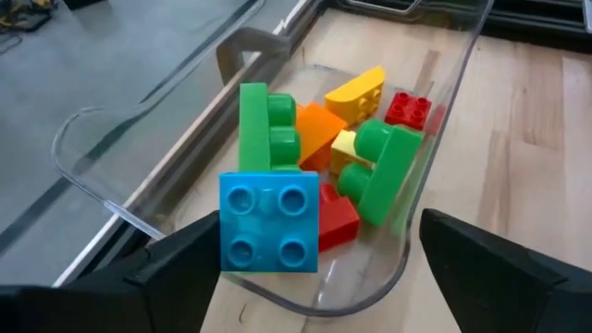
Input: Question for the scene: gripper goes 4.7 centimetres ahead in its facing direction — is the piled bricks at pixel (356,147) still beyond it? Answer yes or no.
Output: yes
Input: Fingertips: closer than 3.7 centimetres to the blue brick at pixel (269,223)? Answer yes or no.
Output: yes
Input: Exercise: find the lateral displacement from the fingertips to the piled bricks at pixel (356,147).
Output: right 27 millimetres
